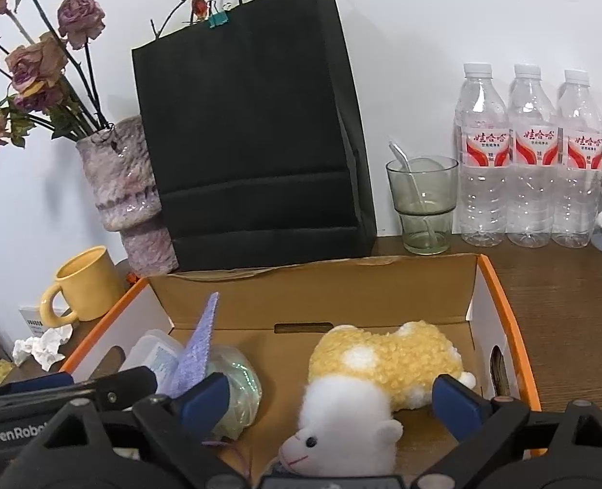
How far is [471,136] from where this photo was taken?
358 mm

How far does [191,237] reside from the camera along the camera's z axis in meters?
0.458

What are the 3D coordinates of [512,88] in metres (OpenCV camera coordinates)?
(0.247, -0.199, 0.352)

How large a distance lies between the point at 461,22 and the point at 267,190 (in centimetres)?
31.2

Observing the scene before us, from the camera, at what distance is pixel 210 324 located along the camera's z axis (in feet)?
0.739

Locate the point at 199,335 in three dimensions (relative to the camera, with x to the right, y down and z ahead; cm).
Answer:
(-6.8, 5.8, 22.6)

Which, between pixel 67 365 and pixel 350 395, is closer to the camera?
pixel 350 395

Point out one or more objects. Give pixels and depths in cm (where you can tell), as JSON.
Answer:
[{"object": "plush sheep", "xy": [380, 370], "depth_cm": 19.9}, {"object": "glass tumbler", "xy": [423, 206]}]

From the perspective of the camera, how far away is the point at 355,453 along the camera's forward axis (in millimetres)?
156

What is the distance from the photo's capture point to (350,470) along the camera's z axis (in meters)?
0.150

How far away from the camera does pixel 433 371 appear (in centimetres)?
20.0

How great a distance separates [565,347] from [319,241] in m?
0.275

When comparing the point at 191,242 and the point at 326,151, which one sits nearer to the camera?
the point at 326,151

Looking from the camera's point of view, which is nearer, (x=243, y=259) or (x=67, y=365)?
(x=67, y=365)

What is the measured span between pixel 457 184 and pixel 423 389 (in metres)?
0.269

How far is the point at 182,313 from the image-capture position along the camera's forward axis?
1.215 feet

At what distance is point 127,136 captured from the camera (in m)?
0.435

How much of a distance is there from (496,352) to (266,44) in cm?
34.0
